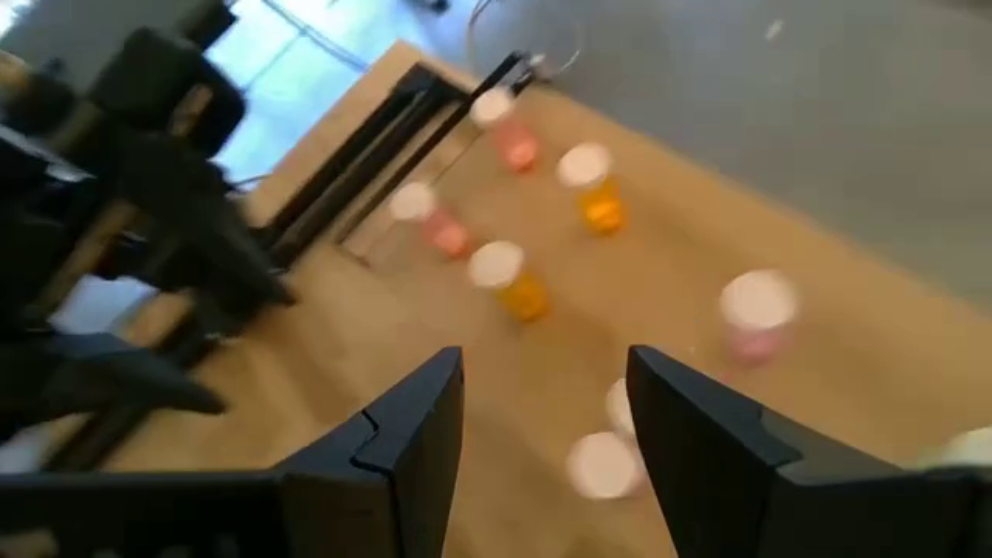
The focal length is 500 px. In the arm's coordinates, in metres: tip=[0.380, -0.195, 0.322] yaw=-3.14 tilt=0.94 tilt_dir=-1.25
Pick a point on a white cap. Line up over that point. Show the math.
White cap: at (760, 304)
Spot straight below the gripper: (665, 476)
Error right in the image ≈ 0.055 m
Error up in the image ≈ 0.056 m
Image right, in the arm's axes = (cos(yaw), sin(yaw)) = (cos(-3.14), sin(-3.14)) = (-1.000, -0.002)
Image up, in the arm's axes = (-sin(yaw), cos(yaw)) = (0.002, -1.000)
Move = error right * image right + error up * image up = 0.055 * (-1.000, -0.002) + 0.056 * (0.002, -1.000) = (-0.055, -0.056) m
Goal = tip + move = (0.380, -0.195) + (-0.055, -0.056) = (0.325, -0.251) m
Length of the move = sqrt((-0.055)^2 + (-0.056)^2) = 0.078 m
Already lined up (within 0.02 m)? 0.078 >= 0.02, so no
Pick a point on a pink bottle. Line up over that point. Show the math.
Pink bottle: at (493, 107)
Spot straight below the gripper: (665, 476)
Error right in the image ≈ -0.065 m
Error up in the image ≈ 0.212 m
Image right, in the arm's axes = (cos(yaw), sin(yaw)) = (cos(-3.14), sin(-3.14)) = (-1.000, -0.002)
Image up, in the arm's axes = (-sin(yaw), cos(yaw)) = (0.002, -1.000)
Move = error right * image right + error up * image up = -0.065 * (-1.000, -0.002) + 0.212 * (0.002, -1.000) = (0.065, -0.212) m
Goal = tip + move = (0.380, -0.195) + (0.065, -0.212) = (0.445, -0.407) m
Length of the move = sqrt(0.065^2 + (-0.212)^2) = 0.222 m
Already lined up (within 0.02 m)? 0.222 >= 0.02, so no
